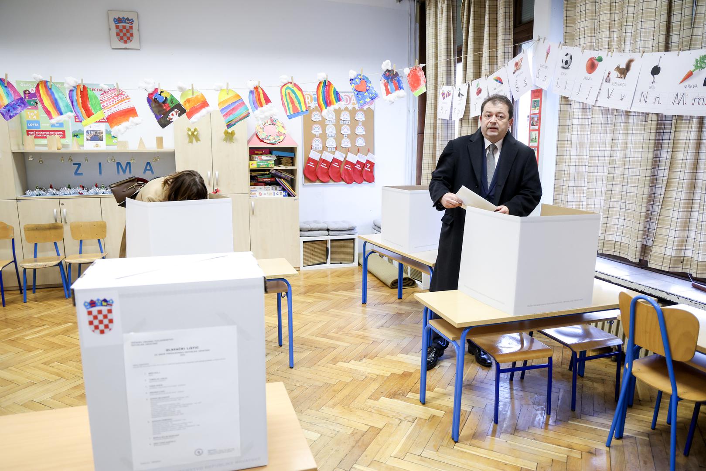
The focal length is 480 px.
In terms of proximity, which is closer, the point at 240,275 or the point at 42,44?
the point at 240,275

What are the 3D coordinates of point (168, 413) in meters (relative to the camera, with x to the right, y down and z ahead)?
(-0.32, 0.31, 0.84)

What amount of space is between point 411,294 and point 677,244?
2445 millimetres

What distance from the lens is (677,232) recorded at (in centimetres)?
288

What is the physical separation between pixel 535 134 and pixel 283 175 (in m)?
2.88

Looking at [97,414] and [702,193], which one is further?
[702,193]

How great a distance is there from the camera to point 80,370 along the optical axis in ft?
10.5

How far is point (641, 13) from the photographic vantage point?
9.82ft

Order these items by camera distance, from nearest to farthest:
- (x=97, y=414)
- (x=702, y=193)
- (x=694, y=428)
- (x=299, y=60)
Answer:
1. (x=97, y=414)
2. (x=694, y=428)
3. (x=702, y=193)
4. (x=299, y=60)

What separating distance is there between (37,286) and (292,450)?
5.17 m

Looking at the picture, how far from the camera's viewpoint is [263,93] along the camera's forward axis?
14.0 feet

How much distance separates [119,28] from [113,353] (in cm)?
538

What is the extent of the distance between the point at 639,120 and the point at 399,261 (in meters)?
1.94

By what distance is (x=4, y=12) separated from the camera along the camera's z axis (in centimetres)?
481

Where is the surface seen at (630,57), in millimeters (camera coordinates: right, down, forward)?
(1739, -1112, 2979)

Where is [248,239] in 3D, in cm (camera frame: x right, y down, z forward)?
(-120, 4, 548)

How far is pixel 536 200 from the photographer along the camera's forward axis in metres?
2.75

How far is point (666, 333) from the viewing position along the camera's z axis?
6.64 ft

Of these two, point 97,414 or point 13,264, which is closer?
point 97,414

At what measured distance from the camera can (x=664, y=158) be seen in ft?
9.77

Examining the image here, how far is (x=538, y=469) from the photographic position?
7.16 ft

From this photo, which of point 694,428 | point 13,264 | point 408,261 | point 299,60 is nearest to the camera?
point 694,428

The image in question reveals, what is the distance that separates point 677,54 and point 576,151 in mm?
945
